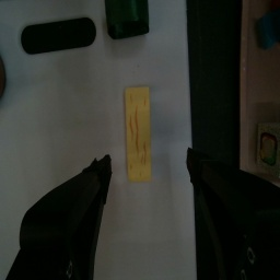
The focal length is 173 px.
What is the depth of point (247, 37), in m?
0.19
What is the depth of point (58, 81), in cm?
19.7
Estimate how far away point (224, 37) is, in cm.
19.7
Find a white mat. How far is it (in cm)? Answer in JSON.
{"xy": [66, 120], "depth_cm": 20.1}
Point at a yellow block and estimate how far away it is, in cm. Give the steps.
Position in the image: (138, 136)
Edges: (126, 133), (150, 133)
Span in the image = 150 - 126 = 24 px
Physical span ≈ 2.8 cm
Distance = focal length · physical span / span in the image = 173 · 2.8 / 24 = 20.2 cm
